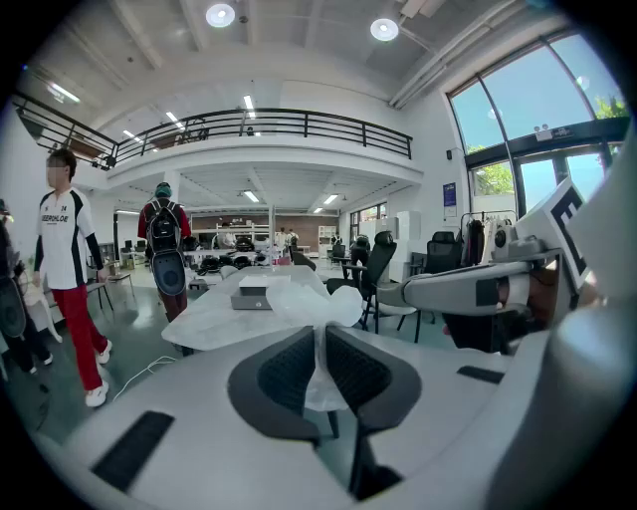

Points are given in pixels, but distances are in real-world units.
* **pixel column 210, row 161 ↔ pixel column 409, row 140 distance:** 4.49 m.
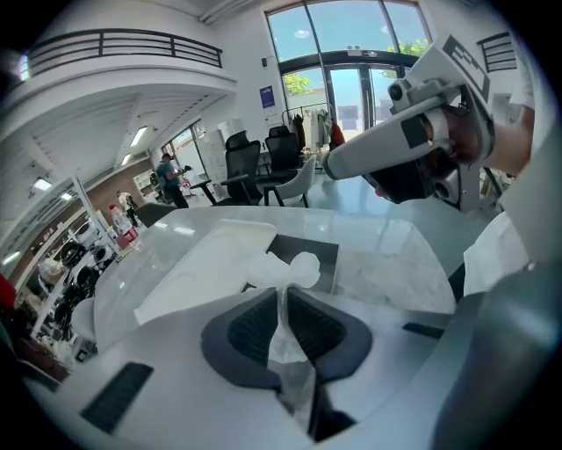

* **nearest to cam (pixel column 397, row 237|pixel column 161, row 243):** Pixel column 397, row 237.
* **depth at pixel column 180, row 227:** 0.49 m.
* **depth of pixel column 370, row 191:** 2.01 m.
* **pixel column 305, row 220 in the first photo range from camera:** 5.37 m.
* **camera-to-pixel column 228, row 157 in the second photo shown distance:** 1.34 m.
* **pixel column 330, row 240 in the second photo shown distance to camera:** 0.29 m.
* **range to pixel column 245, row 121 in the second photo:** 2.63 m.
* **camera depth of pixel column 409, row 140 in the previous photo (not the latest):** 2.92 m.
